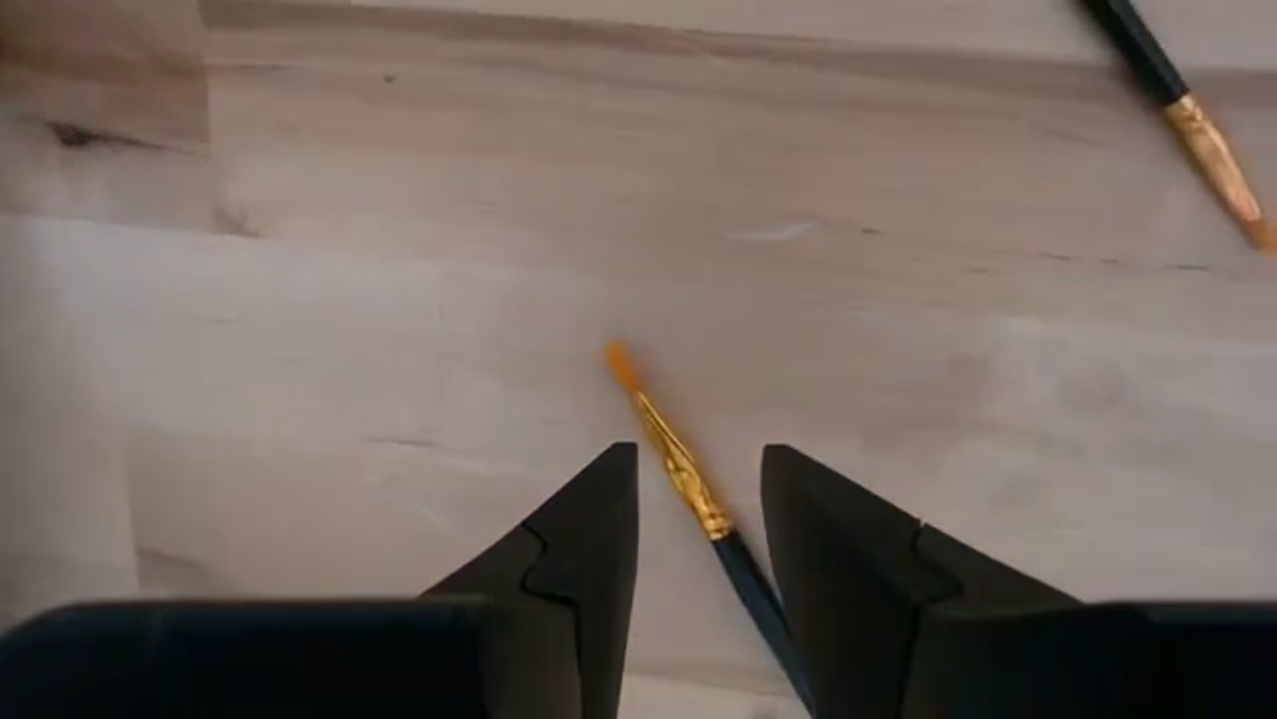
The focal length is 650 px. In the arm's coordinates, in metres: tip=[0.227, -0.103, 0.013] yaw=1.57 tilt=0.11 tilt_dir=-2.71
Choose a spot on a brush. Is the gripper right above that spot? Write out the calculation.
Brush: at (689, 478)
Where the gripper would land: (699, 427)
Error right in the image ≈ -0.002 m
Error up in the image ≈ -0.011 m
Image right, in the arm's axes = (cos(yaw), sin(yaw)) = (cos(1.57), sin(1.57)) = (0.001, 1.000)
Image up, in the arm's axes = (-sin(yaw), cos(yaw)) = (-1.000, 0.001)
Move = error right * image right + error up * image up = -0.002 * (0.001, 1.000) + (-0.011) * (-1.000, 0.001) = (0.011, -0.002) m
Goal = tip + move = (0.227, -0.103) + (0.011, -0.002) = (0.238, -0.105) m
Length of the move = sqrt(0.011^2 + (-0.002)^2) = 0.011 m
Lined up (within 0.02 m)? 0.011 < 0.02, so yes
